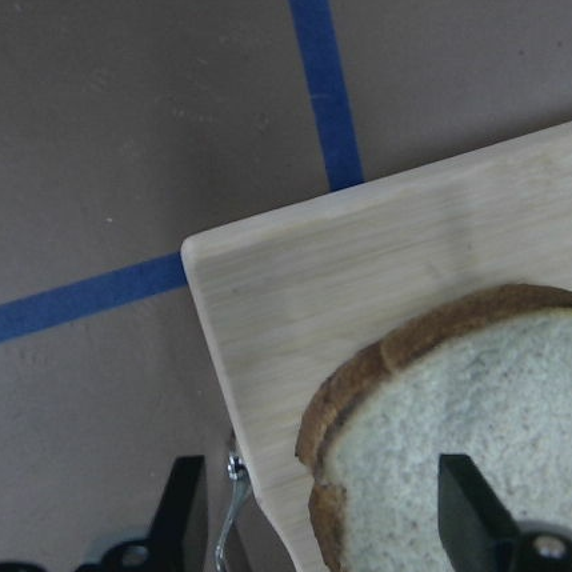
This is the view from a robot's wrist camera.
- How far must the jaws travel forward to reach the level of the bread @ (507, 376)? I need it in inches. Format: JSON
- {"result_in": 0.5}
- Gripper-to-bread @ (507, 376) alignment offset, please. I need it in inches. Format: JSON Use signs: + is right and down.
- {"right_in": 2.0, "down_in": -1.0}
